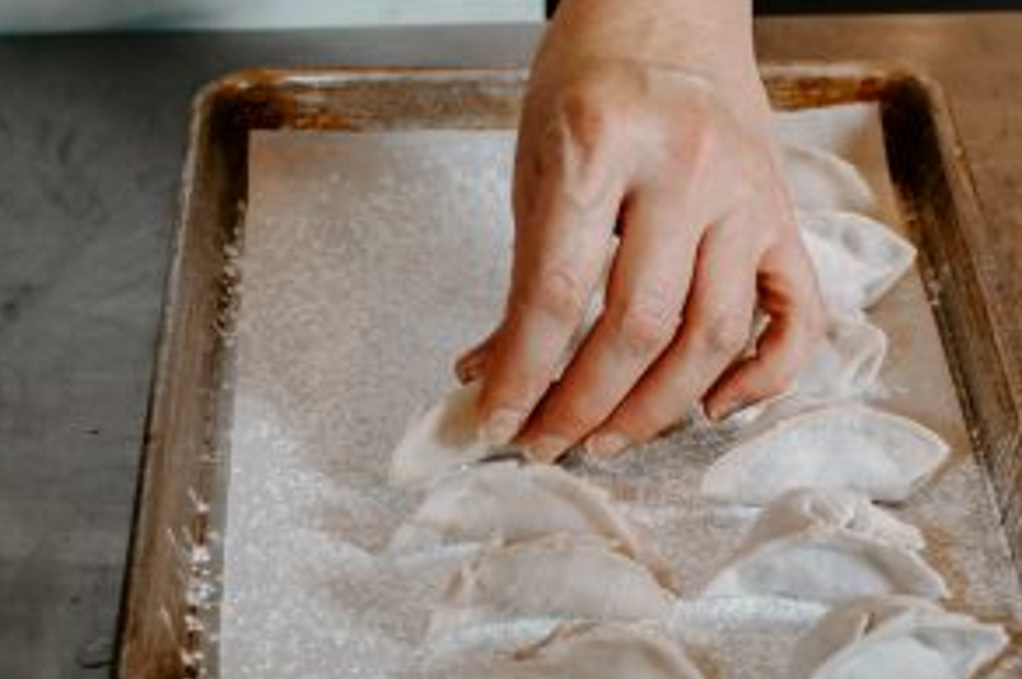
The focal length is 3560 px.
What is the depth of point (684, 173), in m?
1.356
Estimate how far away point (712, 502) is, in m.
1.393
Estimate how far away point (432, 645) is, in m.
1.315
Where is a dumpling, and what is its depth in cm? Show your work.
Location: (516, 509)
Endpoints: (414, 509), (617, 509)
Size in pixels = 617 - 414 = 203 px
True size ≈ 7.8 cm
Depth = focal length · true size / size in pixels = 3560 · 7.8 / 203 = 136.8 cm
